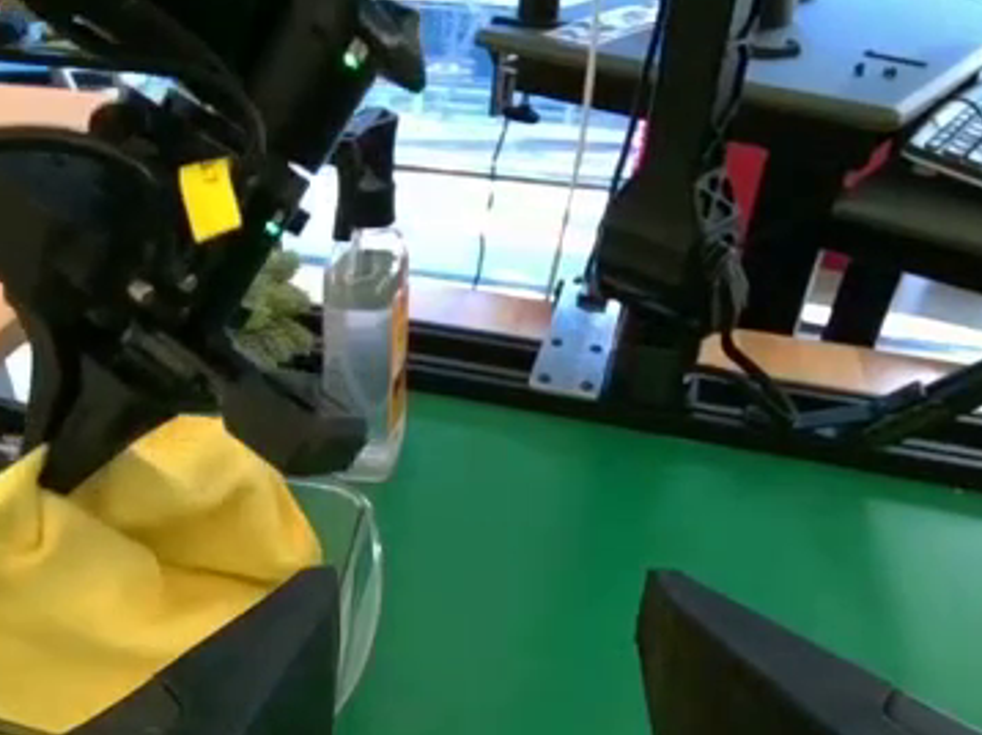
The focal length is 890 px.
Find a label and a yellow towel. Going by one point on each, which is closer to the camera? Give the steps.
Label: at (207, 187), depth ≈ 25.7 cm
Yellow towel: at (86, 582), depth ≈ 32.4 cm
Compare the depths: 25.7 < 32.4
Closer to the camera: label
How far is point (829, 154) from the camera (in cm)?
80.5
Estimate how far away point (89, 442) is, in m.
0.317
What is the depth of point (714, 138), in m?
0.508
